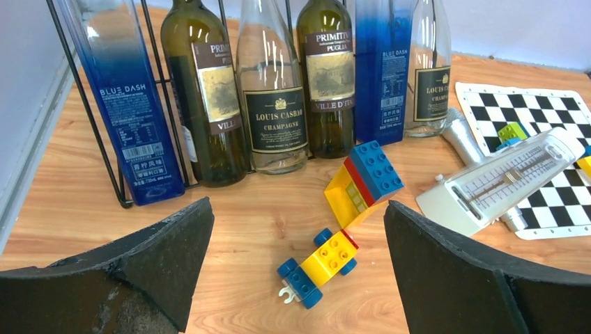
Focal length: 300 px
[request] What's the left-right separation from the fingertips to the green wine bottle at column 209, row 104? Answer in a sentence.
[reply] The left/right displacement of the green wine bottle at column 209, row 104 relative to the tool tip is 104 mm left.
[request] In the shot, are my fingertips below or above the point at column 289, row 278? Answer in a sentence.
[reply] In the shot, the fingertips are above the point at column 289, row 278.
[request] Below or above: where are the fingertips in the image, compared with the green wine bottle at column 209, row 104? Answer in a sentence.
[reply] In the image, the fingertips are below the green wine bottle at column 209, row 104.
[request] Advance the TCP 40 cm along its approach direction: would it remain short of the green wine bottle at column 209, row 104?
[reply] no
